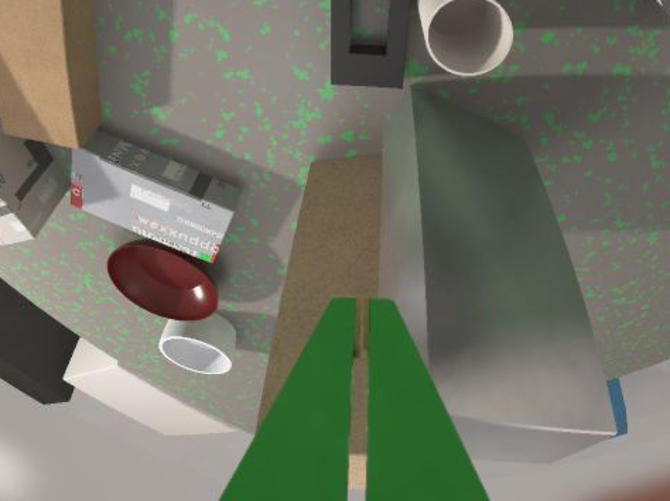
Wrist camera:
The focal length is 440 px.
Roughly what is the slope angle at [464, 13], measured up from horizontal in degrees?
0

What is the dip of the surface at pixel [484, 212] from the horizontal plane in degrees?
90

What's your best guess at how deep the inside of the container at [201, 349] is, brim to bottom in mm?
32

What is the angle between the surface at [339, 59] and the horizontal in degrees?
0

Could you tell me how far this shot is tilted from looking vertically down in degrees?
48

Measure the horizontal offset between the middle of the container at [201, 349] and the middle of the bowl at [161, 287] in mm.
114

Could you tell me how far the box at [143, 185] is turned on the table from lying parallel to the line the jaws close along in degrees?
27

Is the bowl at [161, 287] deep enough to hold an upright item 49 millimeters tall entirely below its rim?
No

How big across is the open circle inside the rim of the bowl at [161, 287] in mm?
111

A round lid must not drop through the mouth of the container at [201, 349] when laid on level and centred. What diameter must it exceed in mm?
77

